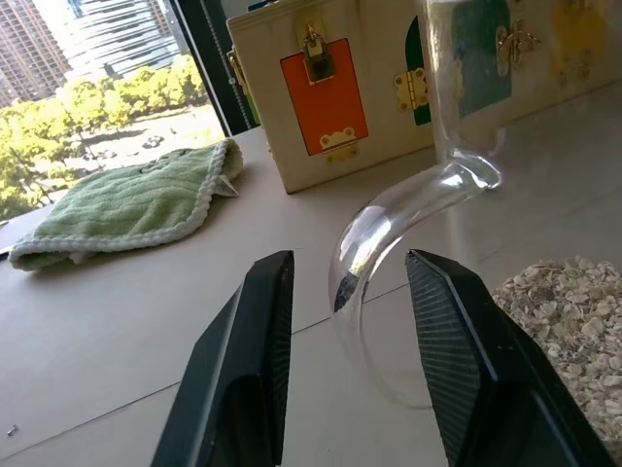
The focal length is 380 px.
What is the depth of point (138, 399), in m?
0.172
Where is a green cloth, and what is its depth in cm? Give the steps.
Position in the image: (148, 204)
Endpoints: (22, 238), (231, 179)
Size in the image = √((231 − 22)² + (238 − 179)²) = 217 px
Real size ≈ 17.4 cm
Depth = focal length × real size ÷ size in the image = 380 × 17.4 ÷ 217 = 30.5 cm
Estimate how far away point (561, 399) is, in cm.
5.9
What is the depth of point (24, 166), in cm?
91.4
